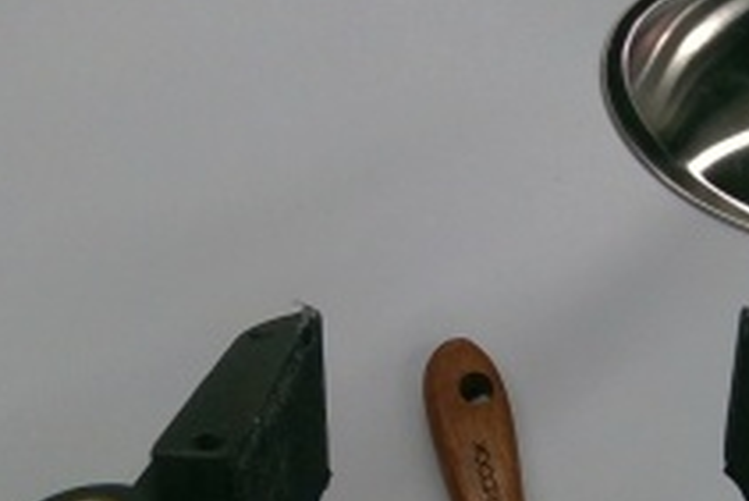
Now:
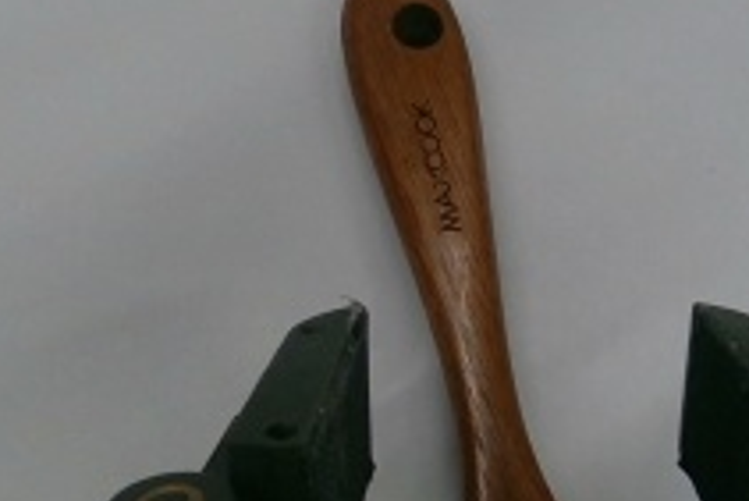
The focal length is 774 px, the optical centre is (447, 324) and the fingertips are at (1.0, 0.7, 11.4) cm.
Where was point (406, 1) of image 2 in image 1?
[469, 371]
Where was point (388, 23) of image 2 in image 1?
[457, 385]
